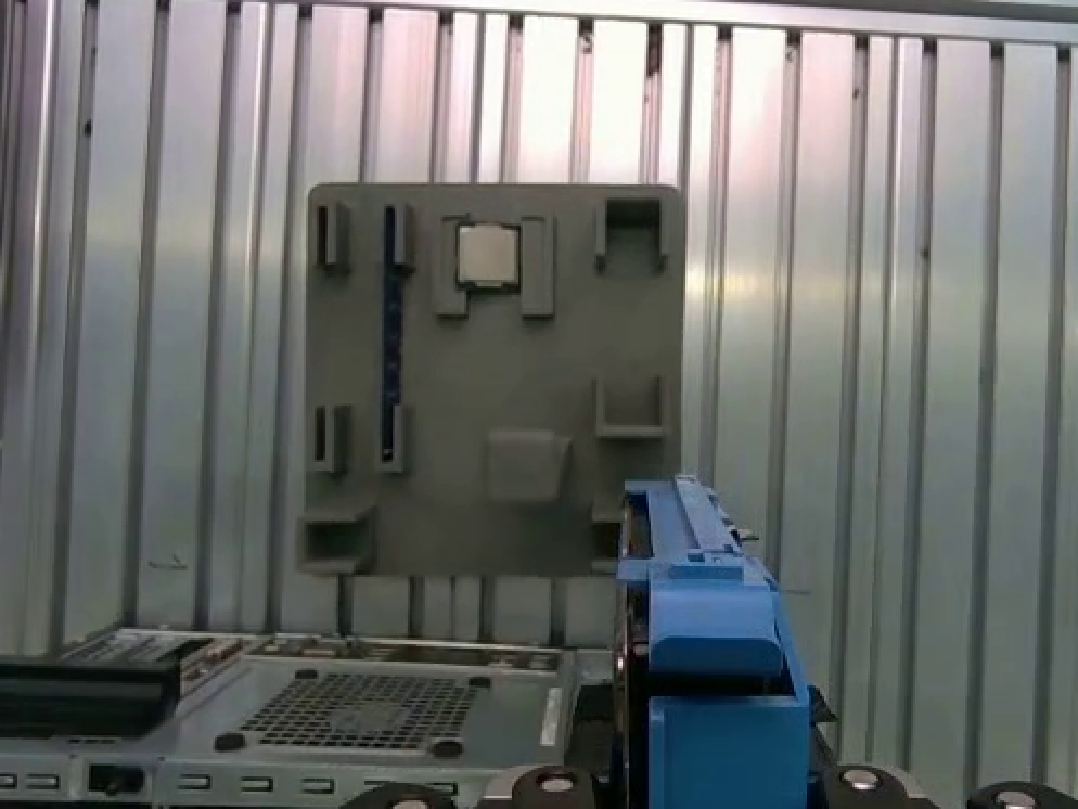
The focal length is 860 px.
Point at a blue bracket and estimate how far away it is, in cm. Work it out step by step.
Pixel: (725, 751)
Endpoints: (652, 697), (803, 683)
Size in the image = √((803 - 652)² + (697 - 683)²) = 152 px
Physical size ≈ 2.1 cm
Distance = focal length × physical size / size in the image = 860 × 2.1 / 152 = 11.9 cm
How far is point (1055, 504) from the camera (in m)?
0.495
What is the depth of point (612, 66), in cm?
49.3
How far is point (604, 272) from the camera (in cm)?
48.0
